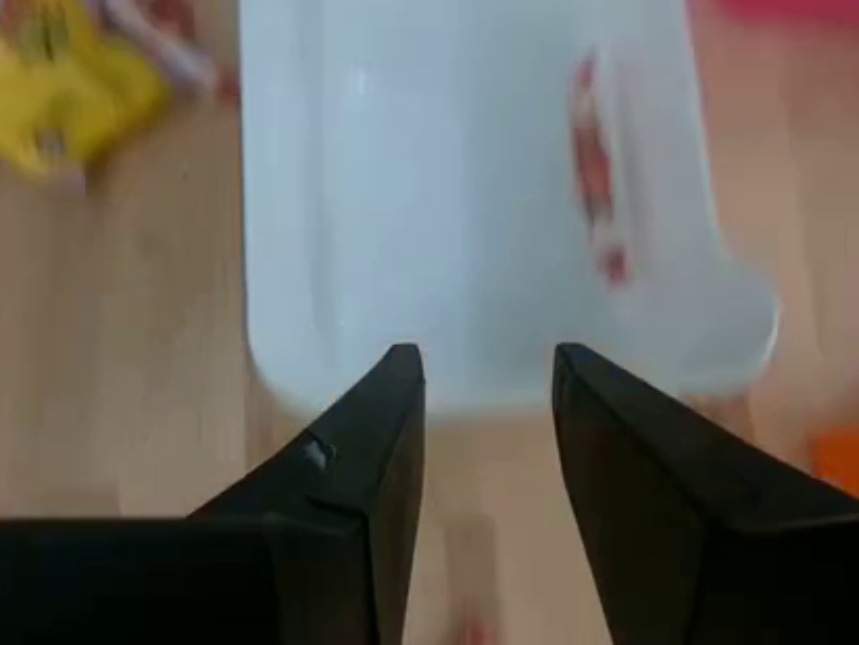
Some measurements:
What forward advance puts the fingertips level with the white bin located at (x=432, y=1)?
About 193 mm, forward only.
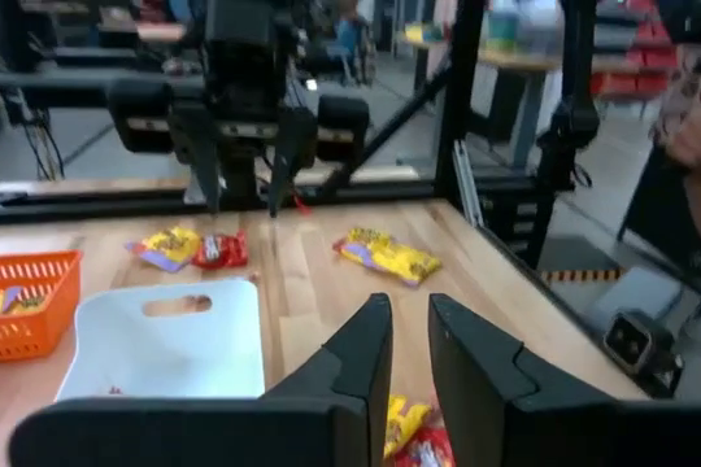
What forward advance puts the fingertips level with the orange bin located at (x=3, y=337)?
About 211 mm, forward only.
